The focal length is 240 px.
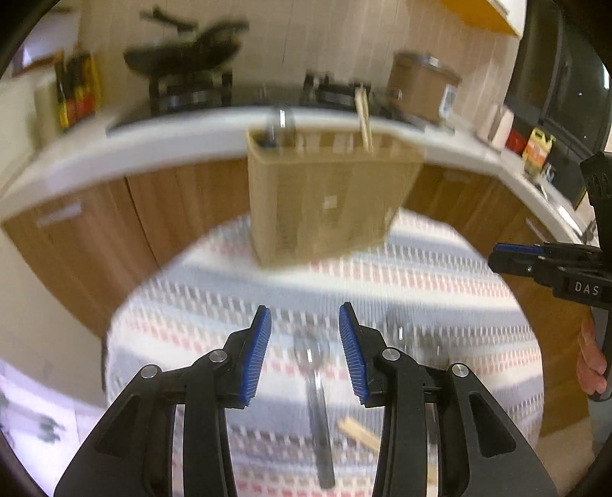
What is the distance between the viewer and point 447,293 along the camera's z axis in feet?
0.931

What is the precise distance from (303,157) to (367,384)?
0.161 m

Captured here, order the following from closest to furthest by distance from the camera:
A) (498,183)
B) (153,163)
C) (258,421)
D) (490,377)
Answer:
(258,421), (490,377), (153,163), (498,183)

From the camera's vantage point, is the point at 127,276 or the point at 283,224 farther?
the point at 127,276

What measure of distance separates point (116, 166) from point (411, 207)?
0.696 m

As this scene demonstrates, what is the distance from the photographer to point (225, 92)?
0.457 m

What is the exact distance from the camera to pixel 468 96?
2.744ft

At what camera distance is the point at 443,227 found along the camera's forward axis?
14.92 inches

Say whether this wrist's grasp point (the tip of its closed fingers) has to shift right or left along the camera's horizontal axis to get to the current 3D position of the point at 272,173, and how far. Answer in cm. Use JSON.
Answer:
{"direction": "left", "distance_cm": 2.6}

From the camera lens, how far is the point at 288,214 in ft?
0.720

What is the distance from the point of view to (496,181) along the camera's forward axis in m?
0.623

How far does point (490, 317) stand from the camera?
0.263m

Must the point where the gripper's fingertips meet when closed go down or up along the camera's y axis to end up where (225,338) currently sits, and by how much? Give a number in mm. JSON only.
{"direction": "down", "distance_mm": 50}

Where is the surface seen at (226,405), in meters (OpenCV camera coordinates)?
(-0.027, 0.051, 0.064)

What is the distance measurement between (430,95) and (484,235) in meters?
0.565

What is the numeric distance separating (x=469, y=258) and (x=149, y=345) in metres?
0.475

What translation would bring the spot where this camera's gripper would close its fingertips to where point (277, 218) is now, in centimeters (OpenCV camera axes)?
(-2.7, -6.8, 8.9)

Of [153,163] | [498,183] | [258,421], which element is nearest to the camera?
[258,421]

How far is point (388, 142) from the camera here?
26.5cm

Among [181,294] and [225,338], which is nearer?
[225,338]

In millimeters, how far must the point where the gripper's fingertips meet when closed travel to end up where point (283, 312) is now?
117

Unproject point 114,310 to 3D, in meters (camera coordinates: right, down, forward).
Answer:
(-0.550, 0.163, 0.497)

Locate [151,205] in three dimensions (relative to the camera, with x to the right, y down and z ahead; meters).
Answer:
(-0.277, -0.086, 0.352)

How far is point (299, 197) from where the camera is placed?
0.206m

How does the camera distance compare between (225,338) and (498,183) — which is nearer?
(225,338)

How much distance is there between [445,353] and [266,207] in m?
0.257

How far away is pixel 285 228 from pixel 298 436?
0.199 meters
